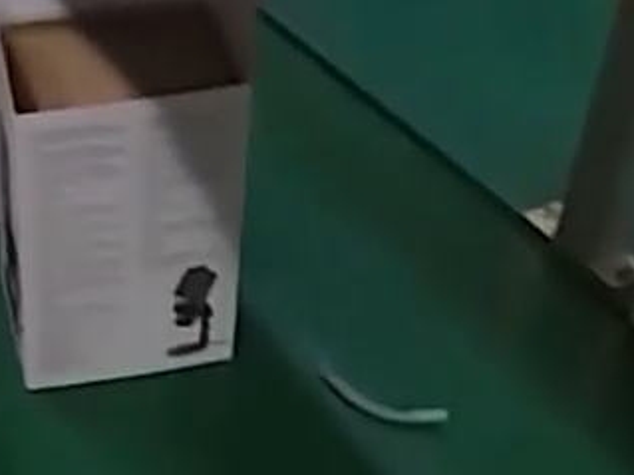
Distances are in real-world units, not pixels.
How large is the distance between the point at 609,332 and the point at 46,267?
0.45 m

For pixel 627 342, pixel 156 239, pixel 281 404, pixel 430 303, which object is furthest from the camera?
pixel 430 303

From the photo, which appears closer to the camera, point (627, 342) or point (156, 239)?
point (156, 239)

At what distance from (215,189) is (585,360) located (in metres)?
0.39

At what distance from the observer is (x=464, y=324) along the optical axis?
1115 mm

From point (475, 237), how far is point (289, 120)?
0.23 meters

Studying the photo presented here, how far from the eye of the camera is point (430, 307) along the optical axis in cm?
112.9

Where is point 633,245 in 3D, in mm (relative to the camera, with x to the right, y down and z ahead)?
(223, 5, 982)

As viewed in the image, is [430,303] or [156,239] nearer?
[156,239]

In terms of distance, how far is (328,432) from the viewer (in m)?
0.92

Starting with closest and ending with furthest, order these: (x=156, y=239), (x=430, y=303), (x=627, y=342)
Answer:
1. (x=156, y=239)
2. (x=627, y=342)
3. (x=430, y=303)

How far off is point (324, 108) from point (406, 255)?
0.574ft

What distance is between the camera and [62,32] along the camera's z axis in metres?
0.79

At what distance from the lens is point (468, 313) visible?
111.4 cm

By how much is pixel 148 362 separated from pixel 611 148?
14.50 inches

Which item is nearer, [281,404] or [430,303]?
[281,404]

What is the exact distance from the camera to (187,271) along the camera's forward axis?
0.83 m

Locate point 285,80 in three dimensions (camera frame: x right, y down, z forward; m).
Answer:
(-0.032, -0.153, 1.250)

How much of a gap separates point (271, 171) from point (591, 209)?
31.3 cm

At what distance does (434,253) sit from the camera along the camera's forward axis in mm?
1123

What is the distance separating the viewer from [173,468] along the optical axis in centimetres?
95.3

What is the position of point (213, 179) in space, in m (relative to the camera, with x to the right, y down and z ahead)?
(-0.064, -0.036, 0.786)

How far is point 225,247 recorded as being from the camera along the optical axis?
83.0 centimetres
